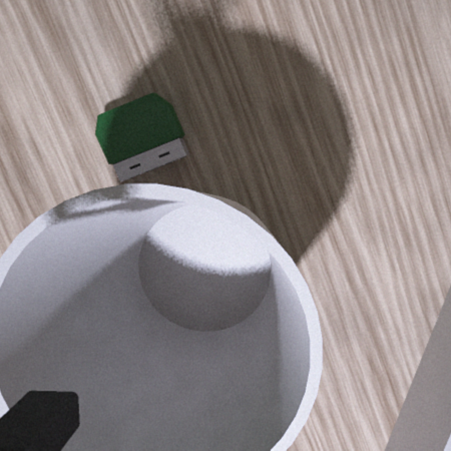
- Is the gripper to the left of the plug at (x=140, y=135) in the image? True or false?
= False
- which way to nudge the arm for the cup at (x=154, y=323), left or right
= left
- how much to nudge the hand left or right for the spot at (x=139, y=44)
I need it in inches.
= left: 2.2
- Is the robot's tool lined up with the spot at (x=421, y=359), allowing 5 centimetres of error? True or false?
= False
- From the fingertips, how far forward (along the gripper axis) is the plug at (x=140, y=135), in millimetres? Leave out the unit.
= 84
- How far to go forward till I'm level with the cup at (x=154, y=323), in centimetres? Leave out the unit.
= 8.3
